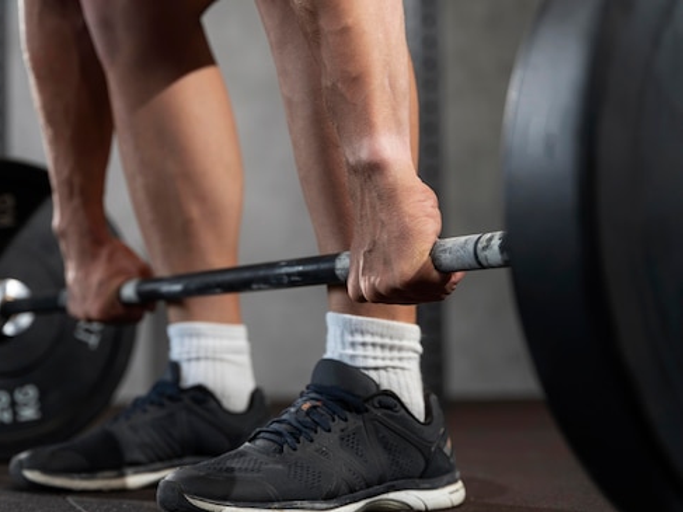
The point at (382,366) lies at roughly 1.61 meters from the camera.
The real-world distance between the black sneaker seen at (326,460) and the point at (565,84) is approximately 0.51 meters.
Straight-line distance, the barbell bar seen at (244,278) to the white sock seen at (380,354): 0.17 meters.
Comparing the white sock seen at (380,354) with the point at (565,84), the nearer to the camera is the point at (565,84).
Going straight from the point at (382,366) to the point at (220,236) covers 0.36 meters.
The barbell bar seen at (244,278) has a depth from the camera of 1.69 meters.
Depth comparison of the point at (220,236) and the black sneaker seen at (326,460): the farther is the point at (220,236).
Relative to the camera, the point at (352,132) sits at a depth of 1.49 meters.
